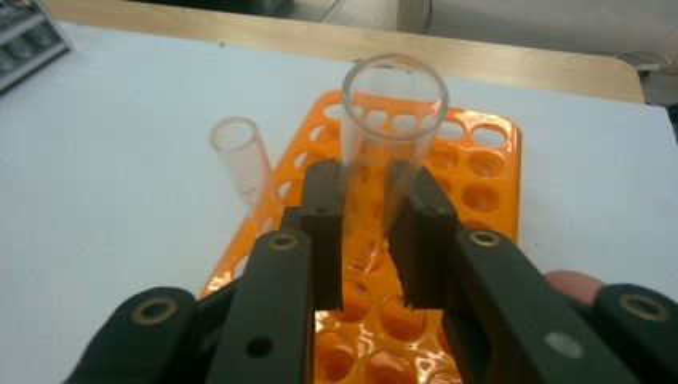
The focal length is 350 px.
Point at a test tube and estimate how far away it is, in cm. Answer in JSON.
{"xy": [235, 141], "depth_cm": 10.9}
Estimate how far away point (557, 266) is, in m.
0.200
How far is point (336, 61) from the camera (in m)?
0.338
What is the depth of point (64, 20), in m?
0.468
